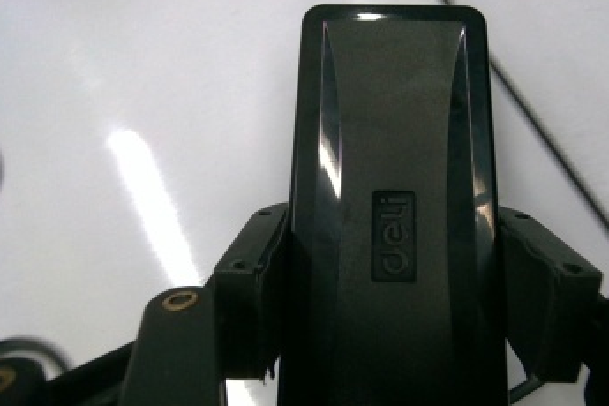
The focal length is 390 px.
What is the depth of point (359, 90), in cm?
8.5
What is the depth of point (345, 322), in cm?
7.2
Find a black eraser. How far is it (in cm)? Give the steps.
Location: (390, 210)
Edge pixels: (292, 209), (495, 209)
Apparent size = 495 − 292 = 203 px
True size ≈ 4.1 cm
Distance = focal length × true size / apparent size = 390 × 4.1 / 203 = 7.9 cm
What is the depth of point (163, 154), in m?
0.124
